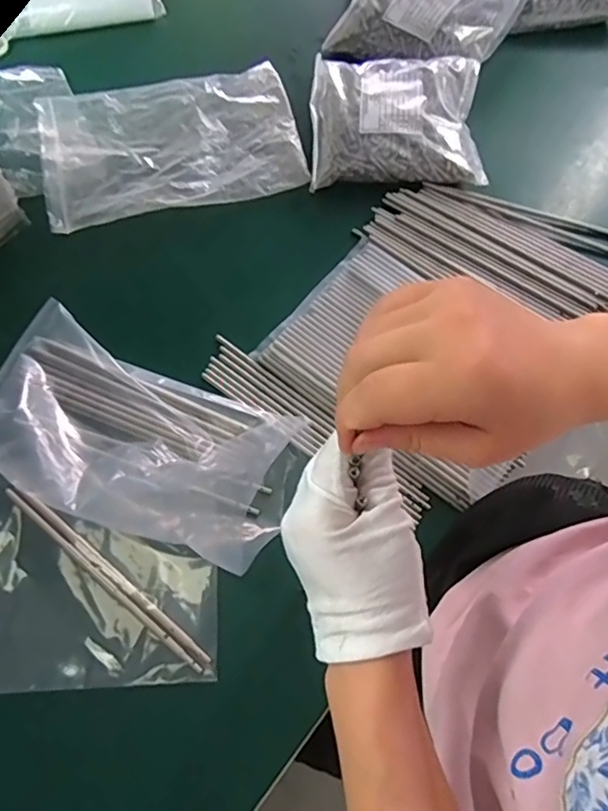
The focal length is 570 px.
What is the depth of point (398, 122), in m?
0.63
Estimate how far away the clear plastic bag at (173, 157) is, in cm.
65.7
